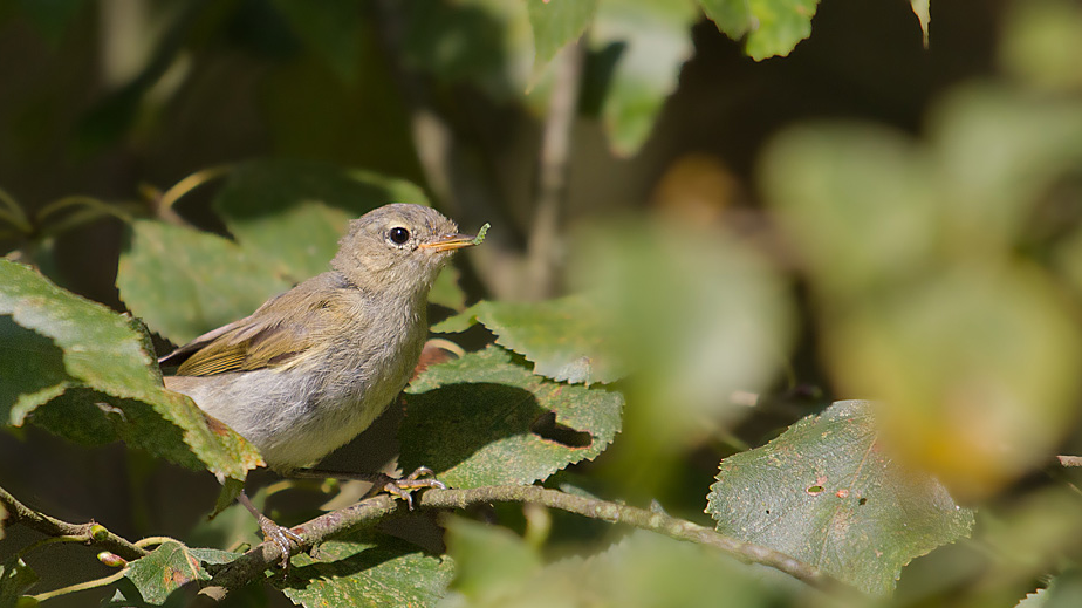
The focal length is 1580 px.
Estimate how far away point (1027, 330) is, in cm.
15.7
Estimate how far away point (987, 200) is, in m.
0.161
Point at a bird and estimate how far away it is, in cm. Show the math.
Location: (324, 350)
Edges: (241, 501), (446, 217)
Size in pixels = √((446 - 241)² + (501 - 217)²) = 350 px
True size ≈ 8.3 cm
Distance = focal length · true size / size in pixels = 1580 · 8.3 / 350 = 37.5 cm
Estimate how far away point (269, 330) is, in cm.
37.6
